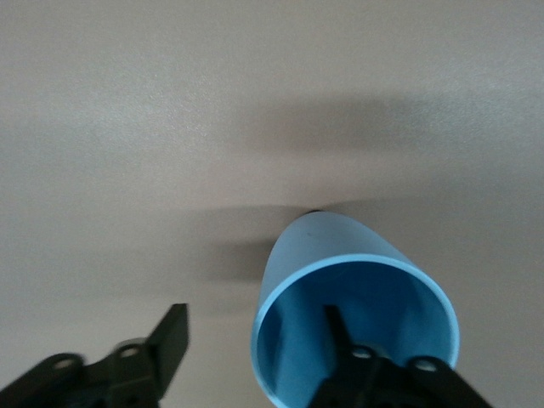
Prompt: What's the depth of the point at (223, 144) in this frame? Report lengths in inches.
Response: 7.9 in.

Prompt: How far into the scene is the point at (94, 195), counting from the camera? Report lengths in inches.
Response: 8.2 in.

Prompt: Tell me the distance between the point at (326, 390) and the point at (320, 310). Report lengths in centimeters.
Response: 10.1 cm.

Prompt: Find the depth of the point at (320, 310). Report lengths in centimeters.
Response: 18.9 cm.

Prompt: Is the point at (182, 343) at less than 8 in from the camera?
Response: Yes.

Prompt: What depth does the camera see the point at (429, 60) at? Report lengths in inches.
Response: 7.5 in.

